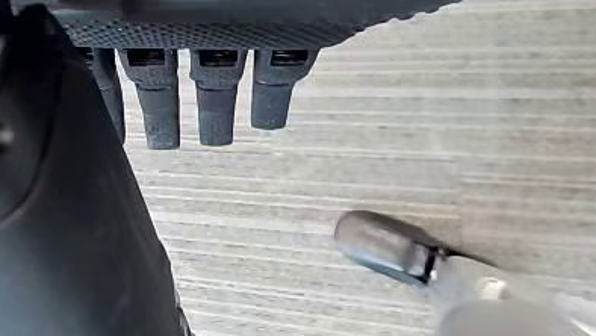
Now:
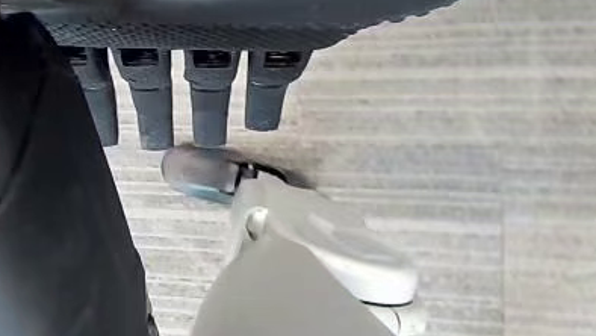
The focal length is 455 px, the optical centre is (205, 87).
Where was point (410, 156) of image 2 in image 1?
[374, 167]
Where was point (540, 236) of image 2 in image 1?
[499, 250]
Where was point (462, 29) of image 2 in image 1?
[423, 51]
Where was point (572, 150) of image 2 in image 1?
[529, 167]
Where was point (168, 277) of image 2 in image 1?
hidden
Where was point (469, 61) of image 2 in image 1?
[430, 80]
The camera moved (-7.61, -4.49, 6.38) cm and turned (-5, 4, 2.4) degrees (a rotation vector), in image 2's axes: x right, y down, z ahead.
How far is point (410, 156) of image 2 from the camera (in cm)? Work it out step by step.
Same point in image 1: (374, 167)
Lens distortion: small
With the camera's turn undone = (374, 167) rotated by (5, -4, -2.4) degrees = (339, 119)
Disparity in x = 339 - 410 = -71 px
Pixels from centre = 339 - 205 = 134 px
Depth = (focal length × move right - pixels from centre × move ahead) / disparity = (455 × (-7.61) - 134 × 6.38) / (-71) = (-3462.55 - 854.92) / (-71) = -4317.47 / (-71) = 60.8 cm
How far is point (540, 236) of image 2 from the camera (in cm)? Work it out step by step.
Same point in image 1: (499, 250)
Lens distortion: small
With the camera's turn undone = (499, 250) rotated by (5, -4, -2.4) degrees = (455, 190)
Disparity in x = 455 - 540 = -85 px
Pixels from centre = 455 - 205 = 250 px
Depth = (focal length × move right - pixels from centre × move ahead) / disparity = (455 × (-7.61) - 250 × 6.38) / (-85) = (-3462.55 - 1595) / (-85) = -5057.55 / (-85) = 59.5 cm
